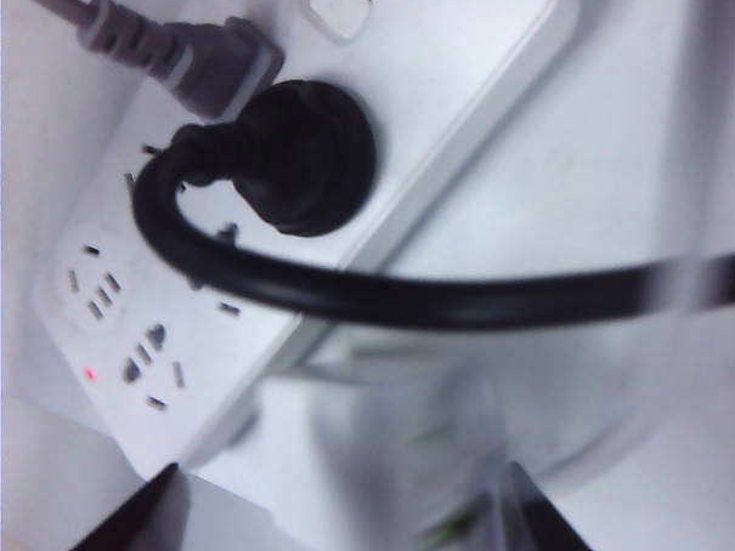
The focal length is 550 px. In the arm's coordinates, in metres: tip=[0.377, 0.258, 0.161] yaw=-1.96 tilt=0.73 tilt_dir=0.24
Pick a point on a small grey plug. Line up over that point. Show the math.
Small grey plug: pixel (182, 60)
Going straight down, the gripper lands at: (344, 472)
Offset right in the picture ≈ -0.054 m
Offset up in the picture ≈ 0.085 m
Picture right, in the arm's axes = (cos(yaw), sin(yaw)) = (cos(-1.96), sin(-1.96)) = (-0.379, -0.925)
Picture up, in the arm's axes = (-sin(yaw), cos(yaw)) = (0.925, -0.379)
Move = offset right × picture right + offset up × picture up = -0.054 × (-0.379, -0.925) + 0.085 × (0.925, -0.379) = (0.099, 0.018) m
Goal = tip + move = (0.377, 0.258) + (0.099, 0.018) = (0.476, 0.276) m
Distance to move = √(0.099² + 0.018²) = 0.101 m
Lined up to begin with (within 0.02 m)? 0.101 ≥ 0.02, so no
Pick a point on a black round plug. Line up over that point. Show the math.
Black round plug: pixel (298, 158)
Going straight down, the gripper lands at: (344, 472)
Offset right in the picture ≈ -0.027 m
Offset up in the picture ≈ 0.061 m
Picture right, in the arm's axes = (cos(yaw), sin(yaw)) = (cos(-1.96), sin(-1.96)) = (-0.379, -0.925)
Picture up, in the arm's axes = (-sin(yaw), cos(yaw)) = (0.925, -0.379)
Move = offset right × picture right + offset up × picture up = -0.027 × (-0.379, -0.925) + 0.061 × (0.925, -0.379) = (0.067, 0.002) m
Goal = tip + move = (0.377, 0.258) + (0.067, 0.002) = (0.444, 0.260) m
Distance to move = √(0.067² + 0.002²) = 0.067 m
Lined up to begin with (within 0.02 m)? 0.067 ≥ 0.02, so no
